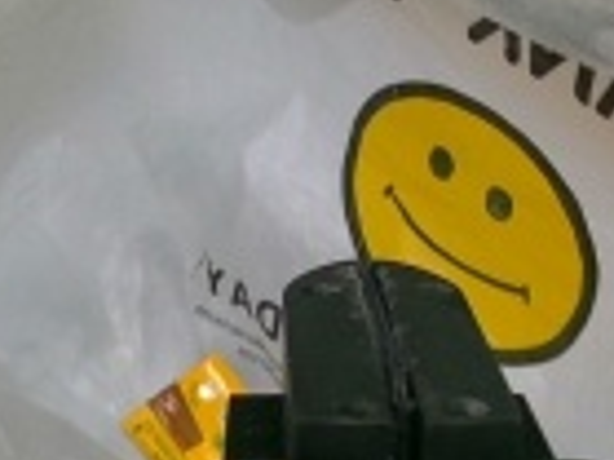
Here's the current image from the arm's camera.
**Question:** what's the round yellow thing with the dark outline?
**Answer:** It's a smiley face printed on white plastic that looks like a bag.

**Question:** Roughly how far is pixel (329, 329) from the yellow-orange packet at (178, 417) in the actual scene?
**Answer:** Around 21.7 cm

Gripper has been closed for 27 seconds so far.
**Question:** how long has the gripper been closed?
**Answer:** 27 seconds

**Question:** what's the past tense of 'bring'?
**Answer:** Brought

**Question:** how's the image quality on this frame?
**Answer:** It's soft and low-res, with blurry edges on most things.

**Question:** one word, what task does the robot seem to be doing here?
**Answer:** Bagging

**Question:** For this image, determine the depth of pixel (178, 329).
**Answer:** Around 44.8 cm

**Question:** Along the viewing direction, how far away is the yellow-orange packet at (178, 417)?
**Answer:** Around 30.7 cm

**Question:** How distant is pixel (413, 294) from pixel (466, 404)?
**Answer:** Around 3.5 cm

